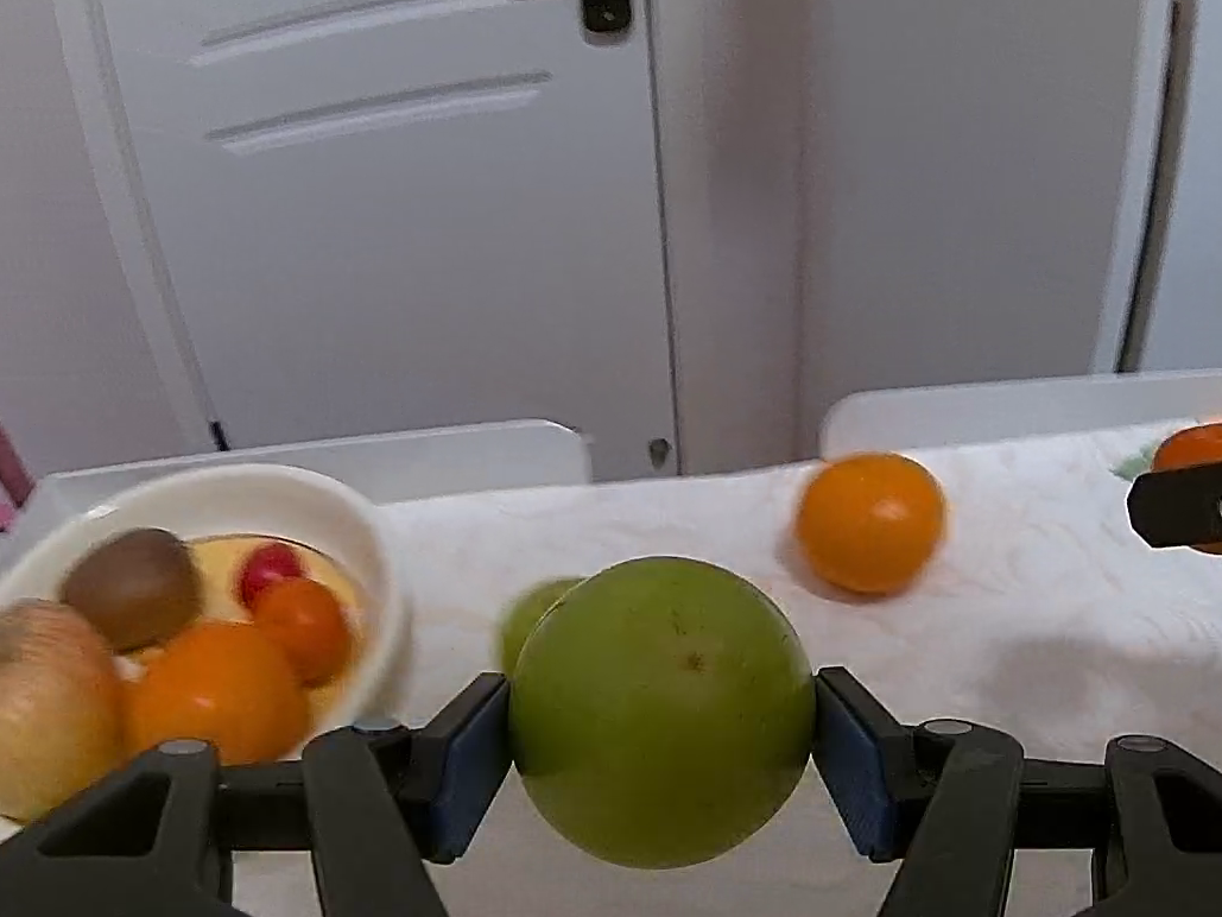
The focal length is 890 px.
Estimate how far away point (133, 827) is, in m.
0.08
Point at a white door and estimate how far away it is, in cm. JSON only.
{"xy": [392, 58], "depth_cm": 102.4}
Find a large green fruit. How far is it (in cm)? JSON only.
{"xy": [662, 712], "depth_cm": 12.1}
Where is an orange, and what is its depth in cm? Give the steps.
Pixel: (869, 520)
Opposite edges: (834, 592), (902, 456)
Apparent size = sqrt((902 - 834)^2 + (592 - 456)^2) = 152 px
Physical size ≈ 5.6 cm
Depth = focal length * physical size / apparent size = 890 * 5.6 / 152 = 32.8 cm
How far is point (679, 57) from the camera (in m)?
1.05
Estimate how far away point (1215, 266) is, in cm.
42.5
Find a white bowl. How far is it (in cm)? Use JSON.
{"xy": [362, 539], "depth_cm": 33.2}
